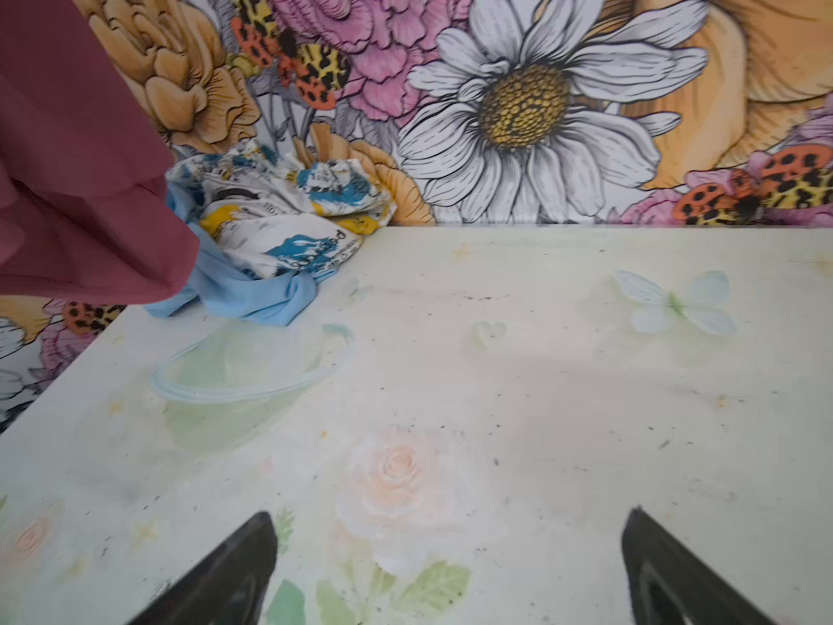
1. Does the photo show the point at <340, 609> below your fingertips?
yes
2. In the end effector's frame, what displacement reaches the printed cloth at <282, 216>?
left by 204 mm, up by 7 mm and forward by 394 mm
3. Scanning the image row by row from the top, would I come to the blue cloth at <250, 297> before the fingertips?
yes
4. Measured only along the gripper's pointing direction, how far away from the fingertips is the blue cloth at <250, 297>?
342 mm
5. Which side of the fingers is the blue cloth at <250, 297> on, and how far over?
left by 239 mm
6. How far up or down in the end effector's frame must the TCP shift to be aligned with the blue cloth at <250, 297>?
down by 74 mm
